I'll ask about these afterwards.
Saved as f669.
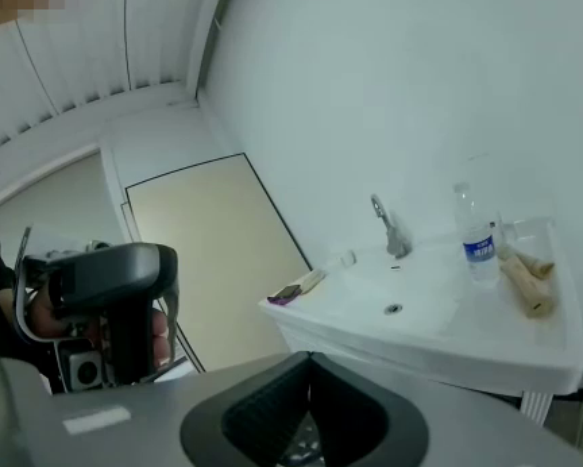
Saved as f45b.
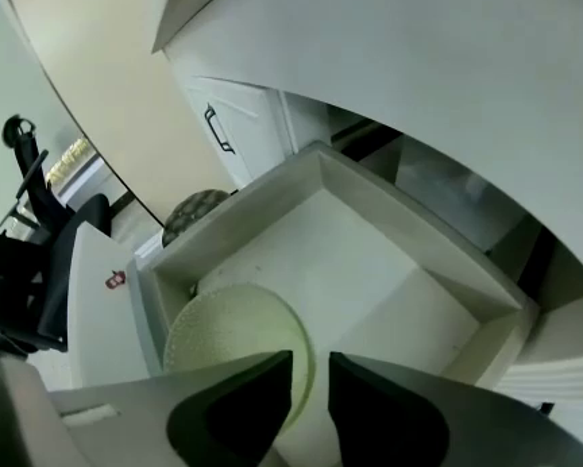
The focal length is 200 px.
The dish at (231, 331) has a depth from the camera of 4.8 inches.
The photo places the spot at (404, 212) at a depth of 5.9 inches.
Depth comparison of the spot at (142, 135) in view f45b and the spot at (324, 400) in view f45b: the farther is the spot at (142, 135) in view f45b.
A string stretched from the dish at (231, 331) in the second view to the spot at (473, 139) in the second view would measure 6.4 inches.
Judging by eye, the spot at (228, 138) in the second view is 17.4 inches from the camera.
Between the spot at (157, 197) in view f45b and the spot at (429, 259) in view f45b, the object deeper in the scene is the spot at (157, 197) in view f45b.
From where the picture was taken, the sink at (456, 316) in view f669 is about 11.4 inches away.
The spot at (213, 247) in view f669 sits 48.6 inches from the camera.
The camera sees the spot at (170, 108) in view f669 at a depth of 68.7 inches.
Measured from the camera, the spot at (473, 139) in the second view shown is 2.3 inches away.
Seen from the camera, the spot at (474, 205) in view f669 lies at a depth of 11.7 inches.
